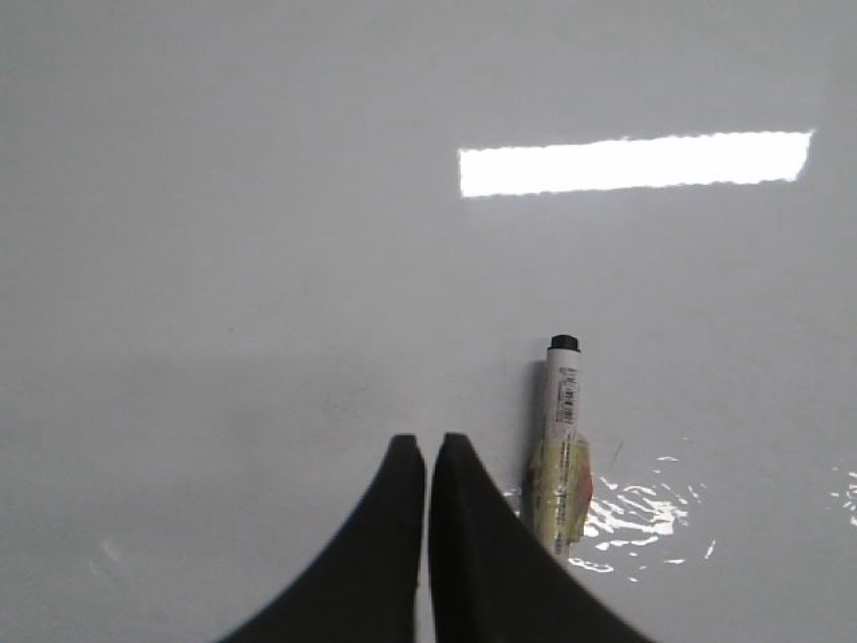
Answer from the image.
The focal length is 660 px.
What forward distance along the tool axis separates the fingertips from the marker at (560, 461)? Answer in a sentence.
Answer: Moving straight along its axis, the tool tip reaches the level of the marker at (560, 461) after 15.2 centimetres.
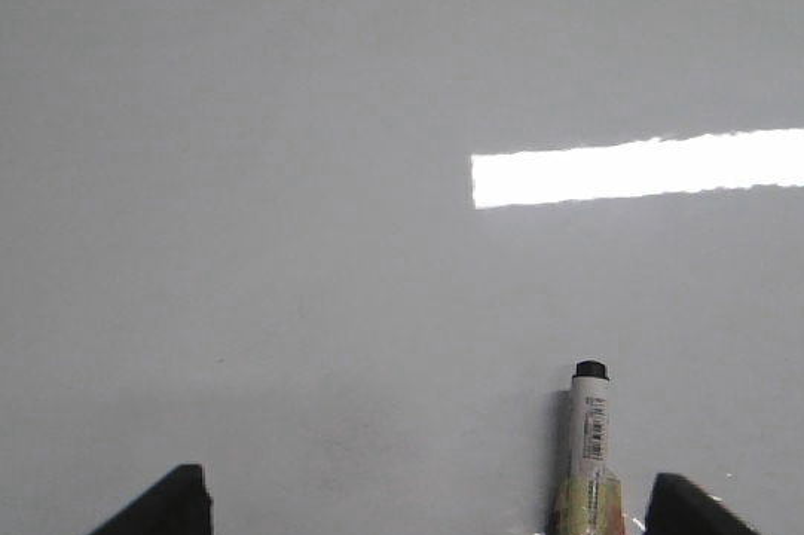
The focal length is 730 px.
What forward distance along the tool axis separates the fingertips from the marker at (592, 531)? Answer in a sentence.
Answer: Moving straight along its axis, the tool tip reaches the level of the marker at (592, 531) after 14.4 centimetres.
